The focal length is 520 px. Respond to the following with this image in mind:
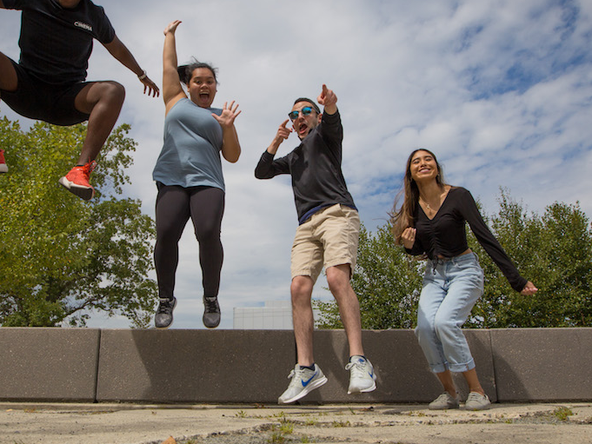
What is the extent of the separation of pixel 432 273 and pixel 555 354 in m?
1.46

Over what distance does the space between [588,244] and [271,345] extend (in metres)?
28.5

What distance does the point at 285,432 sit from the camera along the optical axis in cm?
232

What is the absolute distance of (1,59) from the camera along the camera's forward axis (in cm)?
321

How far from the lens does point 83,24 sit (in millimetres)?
3384

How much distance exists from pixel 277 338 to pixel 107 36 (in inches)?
110

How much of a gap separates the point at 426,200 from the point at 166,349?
8.58 feet

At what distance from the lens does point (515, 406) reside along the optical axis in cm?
422

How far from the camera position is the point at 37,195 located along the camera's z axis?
13104 mm

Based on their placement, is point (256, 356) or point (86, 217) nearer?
point (256, 356)

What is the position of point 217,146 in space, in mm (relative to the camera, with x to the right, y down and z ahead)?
(-685, -658, 4465)

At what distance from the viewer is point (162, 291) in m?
4.22

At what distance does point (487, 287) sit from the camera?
28439mm

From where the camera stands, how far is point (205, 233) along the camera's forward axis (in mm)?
4049

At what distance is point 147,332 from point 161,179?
1337 mm

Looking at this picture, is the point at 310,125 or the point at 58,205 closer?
the point at 310,125

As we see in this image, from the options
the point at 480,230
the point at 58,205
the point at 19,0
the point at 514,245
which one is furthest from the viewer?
the point at 514,245

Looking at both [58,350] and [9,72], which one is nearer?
[9,72]

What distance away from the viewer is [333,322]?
28950 millimetres

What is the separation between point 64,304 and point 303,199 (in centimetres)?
2317

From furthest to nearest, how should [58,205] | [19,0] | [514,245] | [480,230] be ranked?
[514,245] > [58,205] > [480,230] > [19,0]

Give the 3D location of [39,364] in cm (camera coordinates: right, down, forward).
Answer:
(-218, 121, 427)

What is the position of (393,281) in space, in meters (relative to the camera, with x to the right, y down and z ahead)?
(5.07, 3.15, 27.87)
